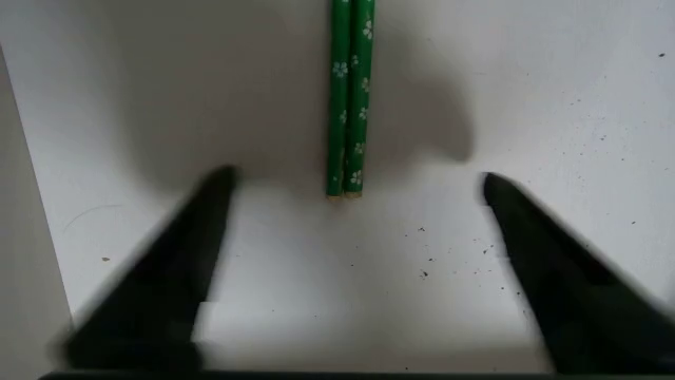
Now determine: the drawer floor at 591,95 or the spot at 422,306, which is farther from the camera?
The spot at 422,306.
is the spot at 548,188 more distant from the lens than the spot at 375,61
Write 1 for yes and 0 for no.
1
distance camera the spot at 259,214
Approximately 14cm.
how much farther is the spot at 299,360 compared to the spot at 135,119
Approximately 6cm.
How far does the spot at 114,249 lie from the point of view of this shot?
Approximately 13cm.
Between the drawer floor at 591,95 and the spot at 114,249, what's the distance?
Approximately 20cm.
